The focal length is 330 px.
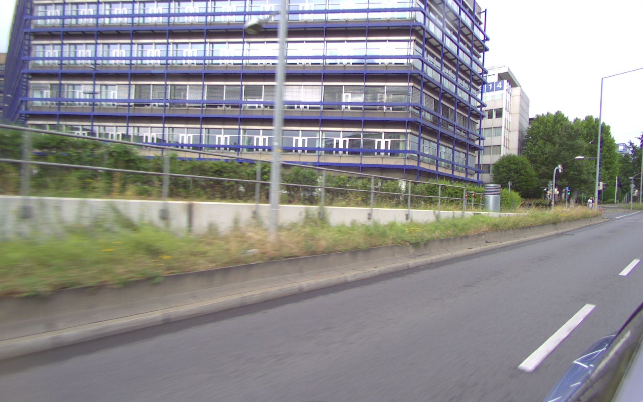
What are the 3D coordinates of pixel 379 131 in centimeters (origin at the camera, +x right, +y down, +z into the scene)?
(535, -543, 2862)

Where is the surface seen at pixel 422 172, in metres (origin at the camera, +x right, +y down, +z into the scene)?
(9.41, -2.12, 29.69)

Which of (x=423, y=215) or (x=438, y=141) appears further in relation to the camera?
(x=438, y=141)

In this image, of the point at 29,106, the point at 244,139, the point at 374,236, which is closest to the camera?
the point at 374,236

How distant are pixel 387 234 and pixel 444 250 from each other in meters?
1.88

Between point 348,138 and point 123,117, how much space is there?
21.4m

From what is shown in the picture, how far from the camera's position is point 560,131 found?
195 feet

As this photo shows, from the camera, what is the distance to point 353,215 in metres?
9.82

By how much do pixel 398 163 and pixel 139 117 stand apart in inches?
951

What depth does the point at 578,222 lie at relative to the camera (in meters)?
19.7

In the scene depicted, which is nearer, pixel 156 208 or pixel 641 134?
pixel 156 208

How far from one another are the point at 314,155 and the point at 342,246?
22.6 m

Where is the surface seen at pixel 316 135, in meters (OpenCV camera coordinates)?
(-0.02, -5.15, 28.99)

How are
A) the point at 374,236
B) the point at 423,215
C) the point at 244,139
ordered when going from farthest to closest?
the point at 244,139 > the point at 423,215 > the point at 374,236

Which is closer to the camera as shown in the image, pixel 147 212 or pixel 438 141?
pixel 147 212

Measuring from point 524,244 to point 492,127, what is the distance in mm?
58226

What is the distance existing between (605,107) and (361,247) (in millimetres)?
31550

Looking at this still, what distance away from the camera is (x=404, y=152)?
2823 centimetres

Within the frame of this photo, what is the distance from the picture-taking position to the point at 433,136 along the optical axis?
3057 cm

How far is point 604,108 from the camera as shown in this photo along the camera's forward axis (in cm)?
2740

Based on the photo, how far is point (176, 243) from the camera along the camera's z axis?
219 inches

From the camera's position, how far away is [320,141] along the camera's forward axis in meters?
28.9

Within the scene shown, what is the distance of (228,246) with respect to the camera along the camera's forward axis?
5.88m
